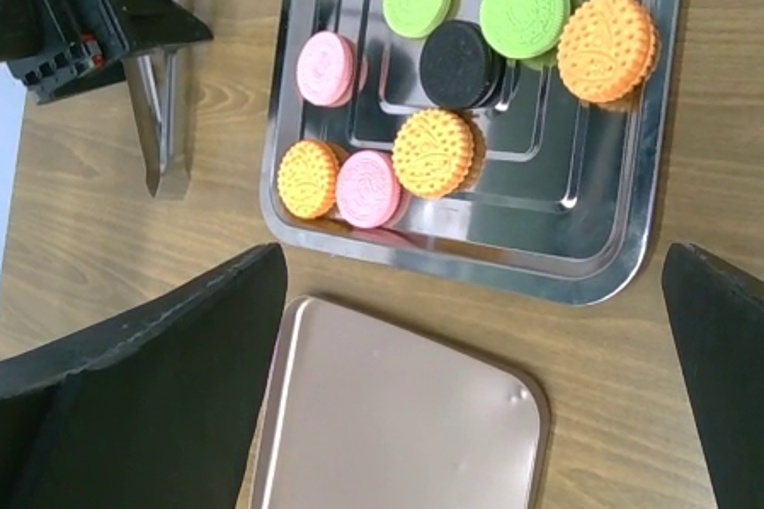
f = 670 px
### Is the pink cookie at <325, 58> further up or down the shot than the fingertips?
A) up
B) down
A)

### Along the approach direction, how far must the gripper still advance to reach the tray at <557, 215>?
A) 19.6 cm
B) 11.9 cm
B)

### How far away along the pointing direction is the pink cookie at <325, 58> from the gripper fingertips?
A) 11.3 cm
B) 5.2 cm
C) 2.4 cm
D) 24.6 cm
D)

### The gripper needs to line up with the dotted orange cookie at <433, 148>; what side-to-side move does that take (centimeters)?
Left 2.0 cm.

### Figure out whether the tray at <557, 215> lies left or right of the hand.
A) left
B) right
B)

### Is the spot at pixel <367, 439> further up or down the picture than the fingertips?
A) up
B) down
B)

